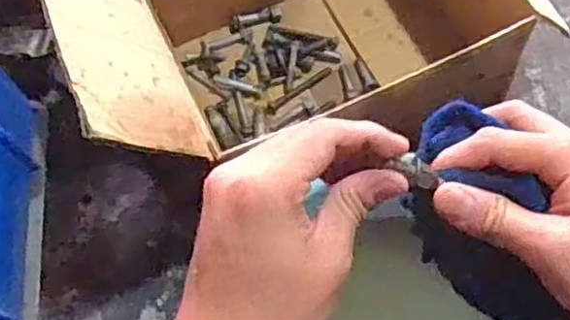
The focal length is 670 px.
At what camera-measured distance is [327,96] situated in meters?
0.950

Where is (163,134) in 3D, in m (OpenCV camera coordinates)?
(-0.118, -0.027, 0.673)

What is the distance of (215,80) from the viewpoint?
973mm

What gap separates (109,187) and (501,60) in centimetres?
55.7

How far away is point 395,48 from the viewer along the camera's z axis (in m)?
0.981

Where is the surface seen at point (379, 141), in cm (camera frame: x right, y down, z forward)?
(4.4, -0.9, 30.9)

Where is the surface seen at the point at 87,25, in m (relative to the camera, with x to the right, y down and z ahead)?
(-0.198, -0.137, 0.687)

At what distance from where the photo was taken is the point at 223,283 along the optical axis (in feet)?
0.937

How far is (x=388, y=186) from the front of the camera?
0.316 meters

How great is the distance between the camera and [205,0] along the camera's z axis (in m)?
0.959

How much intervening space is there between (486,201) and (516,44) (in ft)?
1.839

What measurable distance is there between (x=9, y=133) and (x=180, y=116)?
16.6 centimetres

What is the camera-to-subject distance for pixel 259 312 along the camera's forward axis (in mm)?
283

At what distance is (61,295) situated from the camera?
0.896m

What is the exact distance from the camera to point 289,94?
958mm

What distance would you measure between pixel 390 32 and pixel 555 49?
24.5cm

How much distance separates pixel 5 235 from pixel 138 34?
9.72 inches
